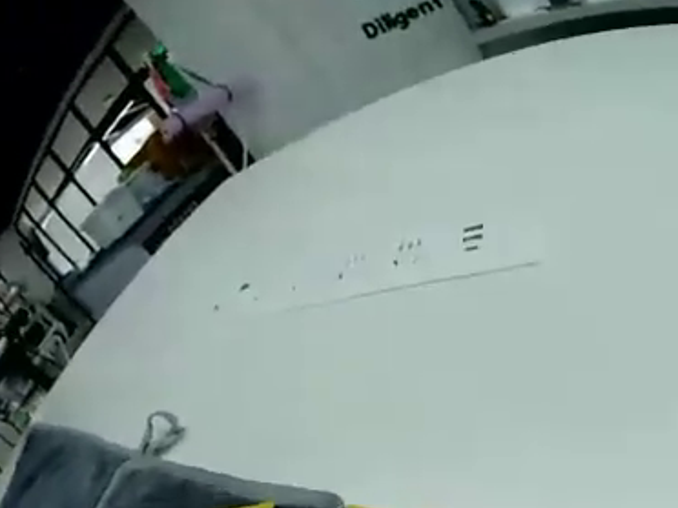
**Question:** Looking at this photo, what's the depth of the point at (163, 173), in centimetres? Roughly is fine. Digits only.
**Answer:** 254

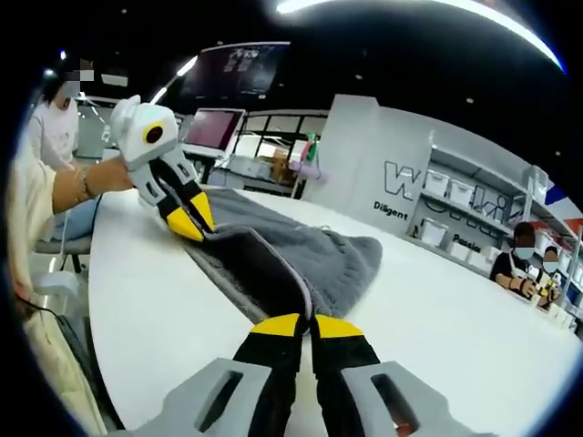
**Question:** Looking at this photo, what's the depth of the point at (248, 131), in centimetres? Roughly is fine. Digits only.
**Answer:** 482

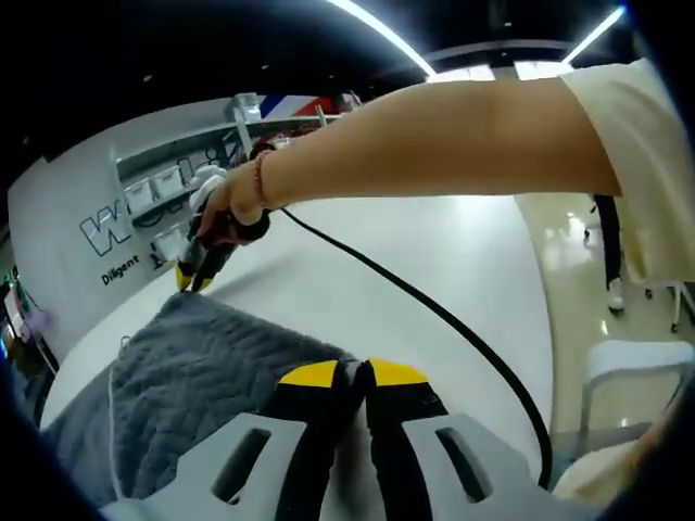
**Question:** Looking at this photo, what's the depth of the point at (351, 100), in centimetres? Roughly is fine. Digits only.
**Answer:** 416

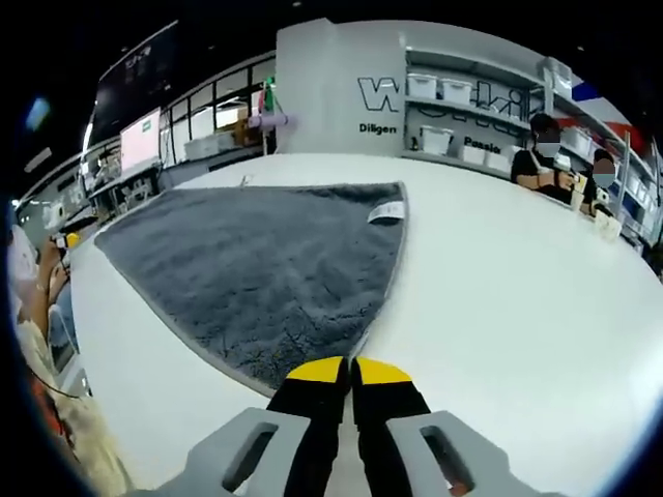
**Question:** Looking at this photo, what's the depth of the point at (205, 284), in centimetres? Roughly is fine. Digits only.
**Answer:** 18

